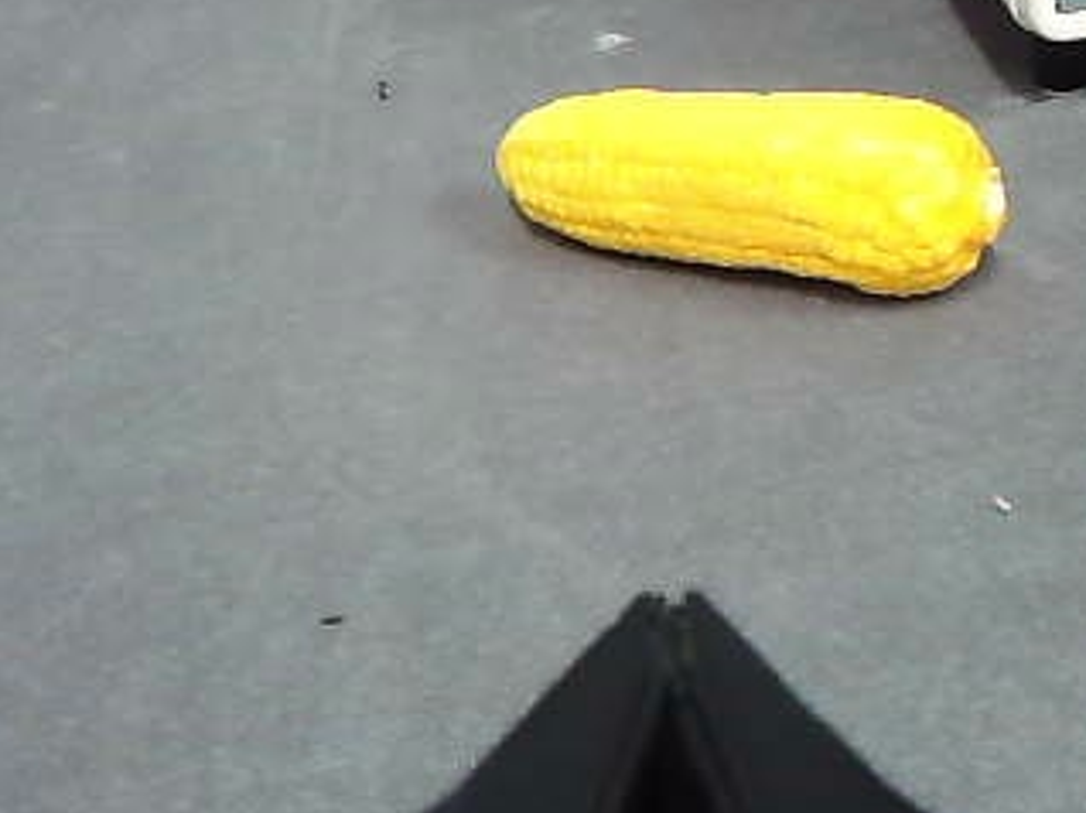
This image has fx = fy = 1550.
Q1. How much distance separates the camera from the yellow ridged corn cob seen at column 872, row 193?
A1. 34.2 centimeters

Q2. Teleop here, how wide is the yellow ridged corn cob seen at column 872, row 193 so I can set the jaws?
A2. 4.1 centimeters

